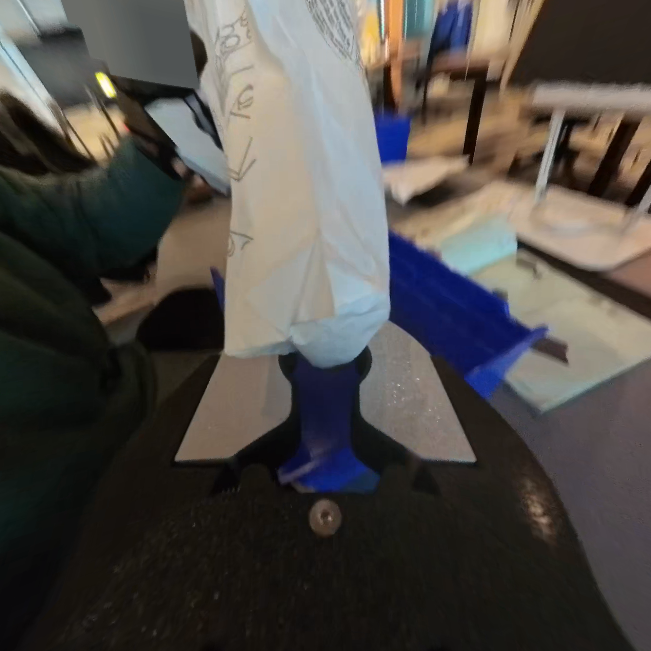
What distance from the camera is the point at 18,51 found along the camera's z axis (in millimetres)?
3427

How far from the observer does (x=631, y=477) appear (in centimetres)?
21.2

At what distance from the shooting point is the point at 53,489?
0.700ft

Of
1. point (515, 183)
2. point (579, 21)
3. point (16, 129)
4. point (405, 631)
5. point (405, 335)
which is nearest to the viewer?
point (405, 631)

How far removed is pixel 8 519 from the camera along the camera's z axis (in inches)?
7.37

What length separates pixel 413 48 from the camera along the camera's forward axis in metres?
2.71

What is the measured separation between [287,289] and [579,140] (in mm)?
3249

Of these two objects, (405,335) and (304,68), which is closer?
(304,68)

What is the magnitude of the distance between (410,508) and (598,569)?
248mm

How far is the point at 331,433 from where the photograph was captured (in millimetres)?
276

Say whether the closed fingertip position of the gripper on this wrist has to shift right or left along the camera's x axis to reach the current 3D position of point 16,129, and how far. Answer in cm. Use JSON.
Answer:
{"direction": "left", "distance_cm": 107.8}

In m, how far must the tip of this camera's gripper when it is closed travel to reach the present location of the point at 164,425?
0.09

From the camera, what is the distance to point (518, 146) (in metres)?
2.51

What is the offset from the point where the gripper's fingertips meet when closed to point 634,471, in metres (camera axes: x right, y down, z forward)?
(0.242, 0.123, 0.069)

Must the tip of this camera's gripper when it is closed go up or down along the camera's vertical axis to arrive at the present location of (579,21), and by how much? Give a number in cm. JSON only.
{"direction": "up", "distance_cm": 37.3}

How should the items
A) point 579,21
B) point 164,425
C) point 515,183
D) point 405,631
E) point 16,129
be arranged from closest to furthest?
point 405,631 → point 164,425 → point 579,21 → point 515,183 → point 16,129

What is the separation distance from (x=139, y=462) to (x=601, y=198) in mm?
2498

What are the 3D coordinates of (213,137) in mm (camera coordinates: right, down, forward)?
(-88, -148, 214)

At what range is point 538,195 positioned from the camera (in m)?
0.49

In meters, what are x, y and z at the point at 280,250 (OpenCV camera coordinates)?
(-0.009, -0.014, 0.052)

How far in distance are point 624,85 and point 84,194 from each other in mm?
667

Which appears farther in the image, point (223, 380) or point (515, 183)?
point (515, 183)

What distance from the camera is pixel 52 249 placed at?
0.37 meters

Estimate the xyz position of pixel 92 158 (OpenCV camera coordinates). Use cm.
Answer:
(-111.2, -79.8, 130.5)

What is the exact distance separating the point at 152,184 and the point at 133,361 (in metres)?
0.23

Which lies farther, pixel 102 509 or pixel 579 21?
pixel 579 21

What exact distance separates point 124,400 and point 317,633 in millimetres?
357
